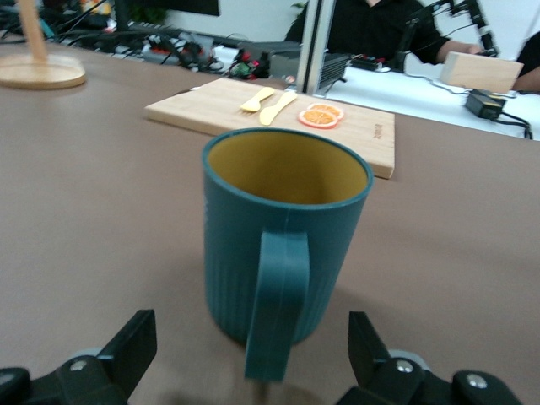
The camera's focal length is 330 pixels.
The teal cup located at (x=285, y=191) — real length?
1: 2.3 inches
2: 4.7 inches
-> 2
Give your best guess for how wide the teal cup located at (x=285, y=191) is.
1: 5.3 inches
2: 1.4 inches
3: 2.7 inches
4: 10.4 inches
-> 3
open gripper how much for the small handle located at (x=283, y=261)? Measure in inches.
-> 0.7 inches.
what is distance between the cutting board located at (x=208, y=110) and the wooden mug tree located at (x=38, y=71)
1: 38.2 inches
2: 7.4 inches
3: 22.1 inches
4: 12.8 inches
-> 4
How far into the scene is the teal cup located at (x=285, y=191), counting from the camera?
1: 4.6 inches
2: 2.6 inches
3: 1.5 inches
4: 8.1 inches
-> 4
